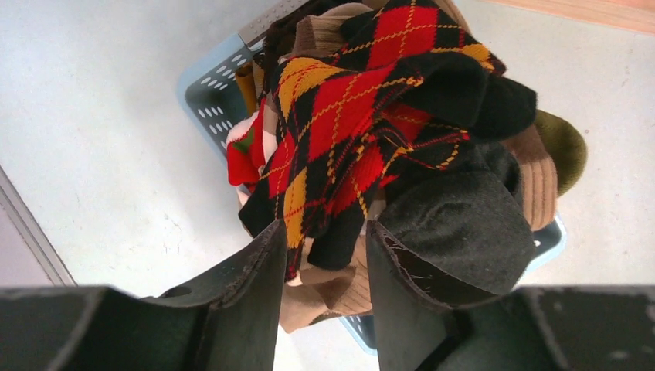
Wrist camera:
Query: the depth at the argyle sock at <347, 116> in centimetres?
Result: 13.6
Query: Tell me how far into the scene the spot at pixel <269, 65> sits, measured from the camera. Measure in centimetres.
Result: 23.4
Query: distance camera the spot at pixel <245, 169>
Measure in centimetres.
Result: 24.7
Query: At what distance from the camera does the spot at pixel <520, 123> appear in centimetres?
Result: 15.2
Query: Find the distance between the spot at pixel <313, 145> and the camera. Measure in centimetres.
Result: 14.3
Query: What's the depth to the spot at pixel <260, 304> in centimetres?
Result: 8.4
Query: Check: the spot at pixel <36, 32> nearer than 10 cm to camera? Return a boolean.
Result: False
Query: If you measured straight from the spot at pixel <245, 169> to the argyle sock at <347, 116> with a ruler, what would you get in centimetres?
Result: 13.3
